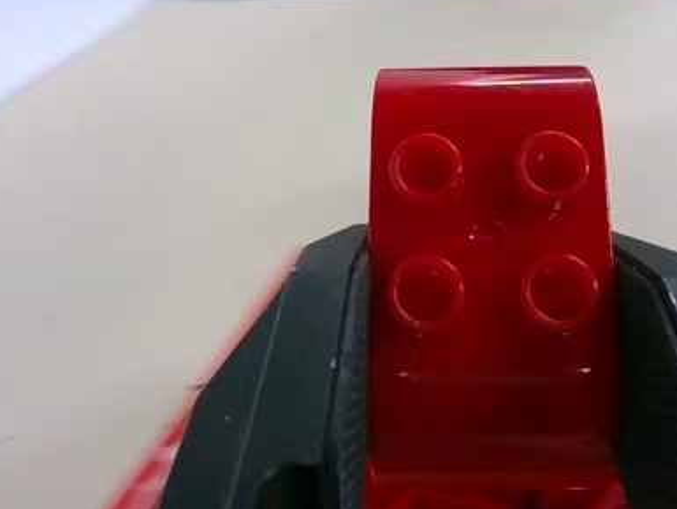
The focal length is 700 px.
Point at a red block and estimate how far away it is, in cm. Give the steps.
Position in the image: (493, 305)
Edges: (491, 70), (494, 471)
Size in pixels = √((494 - 491)² + (471 - 70)²) = 401 px
Real size ≈ 5.1 cm
Distance = focal length · real size / size in pixels = 700 · 5.1 / 401 = 8.9 cm
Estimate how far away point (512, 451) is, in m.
0.09
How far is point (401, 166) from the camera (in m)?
0.09
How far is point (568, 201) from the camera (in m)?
0.09
